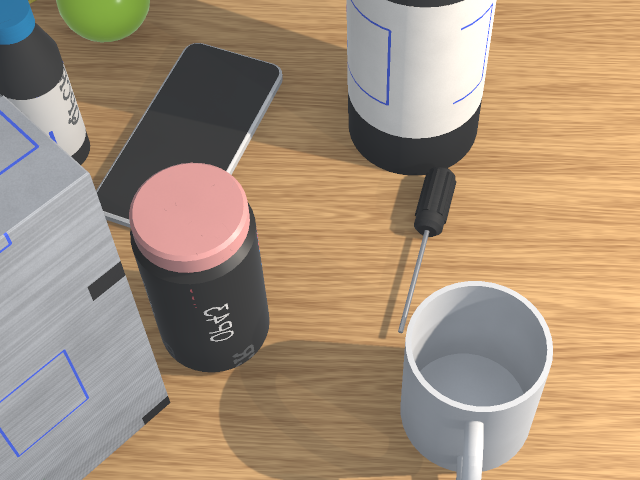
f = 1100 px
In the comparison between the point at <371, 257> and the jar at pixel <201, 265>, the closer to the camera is the jar at pixel <201, 265>.
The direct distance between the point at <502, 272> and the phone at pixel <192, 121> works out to 9.2 inches.
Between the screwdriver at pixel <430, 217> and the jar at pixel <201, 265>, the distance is 7.4 inches.
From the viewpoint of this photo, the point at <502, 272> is 26.9 inches away.
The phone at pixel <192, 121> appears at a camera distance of 29.3 inches.
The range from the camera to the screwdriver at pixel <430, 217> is 26.9 inches.
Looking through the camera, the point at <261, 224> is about 27.9 inches away.
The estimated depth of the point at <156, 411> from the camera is 25.0 inches.
